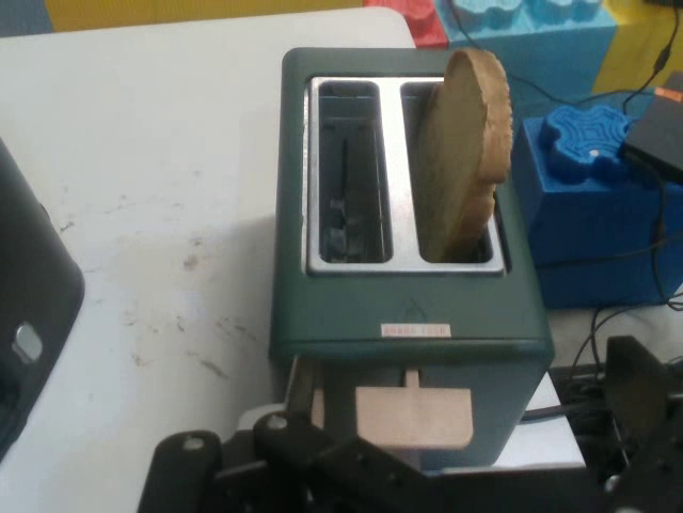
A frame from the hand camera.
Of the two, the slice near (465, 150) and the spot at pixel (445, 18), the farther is the spot at pixel (445, 18).
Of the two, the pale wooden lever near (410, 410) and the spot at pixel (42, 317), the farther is the spot at pixel (42, 317).
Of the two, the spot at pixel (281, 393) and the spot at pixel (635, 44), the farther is the spot at pixel (635, 44).
